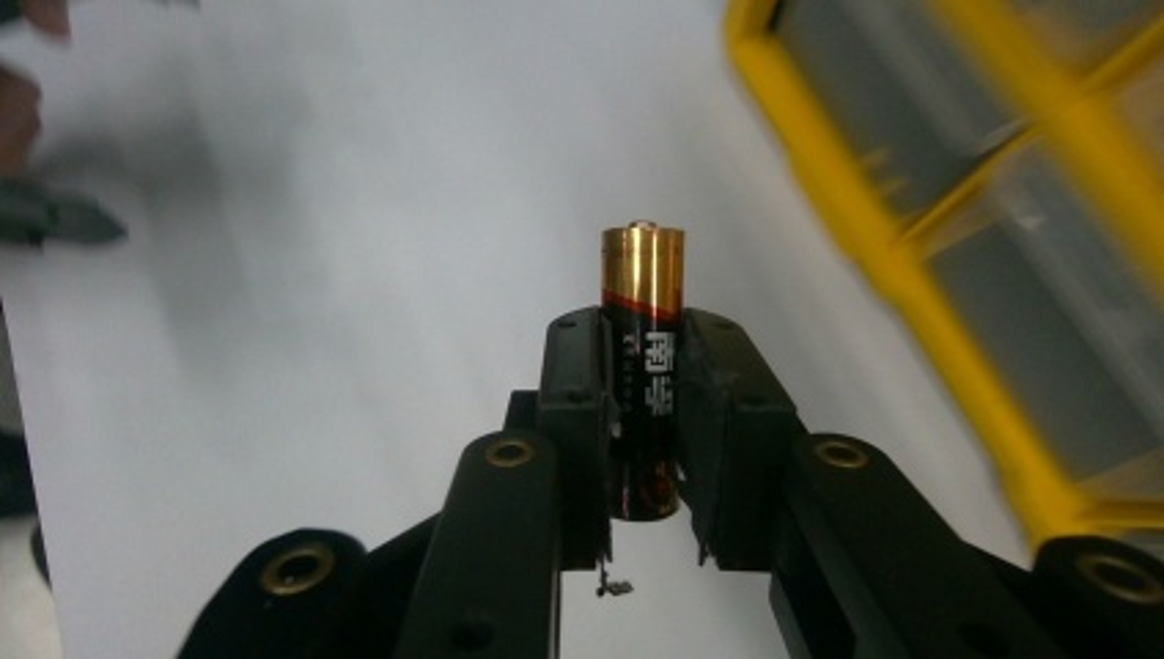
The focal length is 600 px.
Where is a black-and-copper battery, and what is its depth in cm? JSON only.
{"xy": [643, 245], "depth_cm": 9.5}
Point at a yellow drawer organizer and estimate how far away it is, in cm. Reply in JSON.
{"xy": [967, 113], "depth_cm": 18.6}
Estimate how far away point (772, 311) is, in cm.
27.1
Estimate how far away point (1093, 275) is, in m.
0.17
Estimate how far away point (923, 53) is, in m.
0.19
